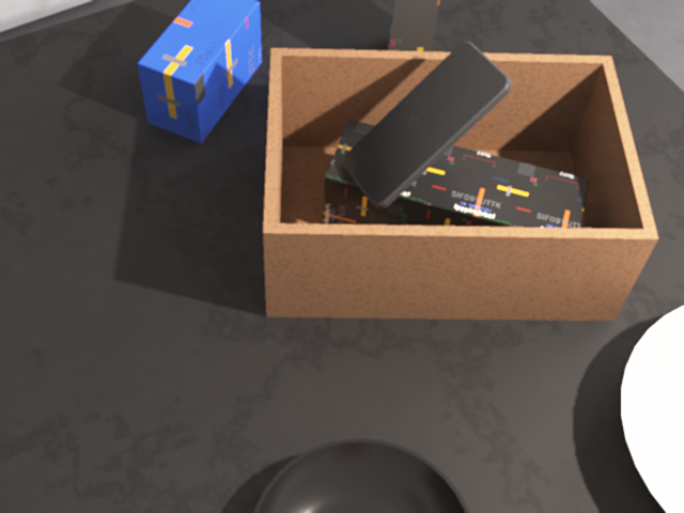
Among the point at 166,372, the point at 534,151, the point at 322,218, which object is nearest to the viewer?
the point at 166,372

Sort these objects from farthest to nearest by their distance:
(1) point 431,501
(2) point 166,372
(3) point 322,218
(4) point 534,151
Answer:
(4) point 534,151
(3) point 322,218
(2) point 166,372
(1) point 431,501

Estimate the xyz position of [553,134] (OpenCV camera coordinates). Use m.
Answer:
(0.202, -0.117, 0.897)

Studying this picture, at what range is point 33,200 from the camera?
85.9 cm

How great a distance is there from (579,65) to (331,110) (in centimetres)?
22.5

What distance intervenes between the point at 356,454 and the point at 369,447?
0.038 ft

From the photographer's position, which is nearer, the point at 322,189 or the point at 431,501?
the point at 431,501

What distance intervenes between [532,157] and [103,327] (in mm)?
435

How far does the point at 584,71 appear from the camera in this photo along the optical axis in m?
0.831

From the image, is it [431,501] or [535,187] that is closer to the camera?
[431,501]

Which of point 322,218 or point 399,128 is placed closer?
point 399,128

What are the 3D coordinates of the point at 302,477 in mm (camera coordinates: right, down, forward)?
(-29, 164, 697)

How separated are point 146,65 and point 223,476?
37.7cm

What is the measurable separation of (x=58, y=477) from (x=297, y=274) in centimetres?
23.8

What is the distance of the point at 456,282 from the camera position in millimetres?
759

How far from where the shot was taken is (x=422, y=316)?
80.2cm

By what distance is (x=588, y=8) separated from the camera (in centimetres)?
104.8

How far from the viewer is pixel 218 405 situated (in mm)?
749

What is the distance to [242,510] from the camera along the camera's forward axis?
70.1 cm

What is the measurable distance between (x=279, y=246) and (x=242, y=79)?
0.289 metres

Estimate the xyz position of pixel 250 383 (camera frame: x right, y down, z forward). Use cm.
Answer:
(-7.4, 10.3, 76.2)

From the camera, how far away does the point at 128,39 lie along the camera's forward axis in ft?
3.237

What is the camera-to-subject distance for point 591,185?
85.1 centimetres
